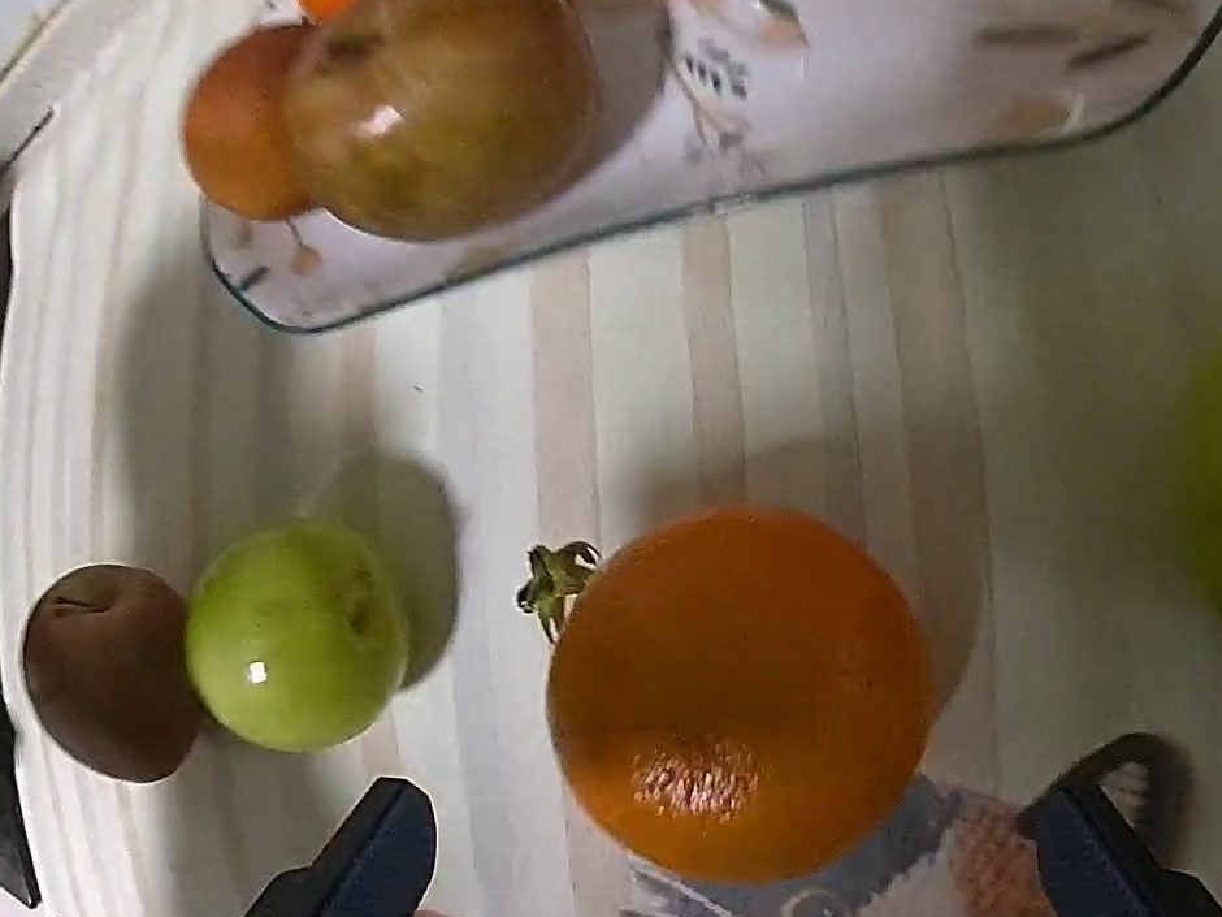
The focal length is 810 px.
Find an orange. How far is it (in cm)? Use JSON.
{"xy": [740, 692], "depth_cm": 11.4}
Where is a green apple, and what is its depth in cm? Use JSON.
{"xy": [298, 636], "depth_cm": 14.9}
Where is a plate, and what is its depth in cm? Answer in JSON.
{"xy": [1000, 74], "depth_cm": 13.3}
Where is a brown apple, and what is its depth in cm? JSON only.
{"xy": [109, 673], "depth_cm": 17.2}
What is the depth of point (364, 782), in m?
0.198
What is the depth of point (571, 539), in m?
0.175
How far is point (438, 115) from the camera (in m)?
0.122
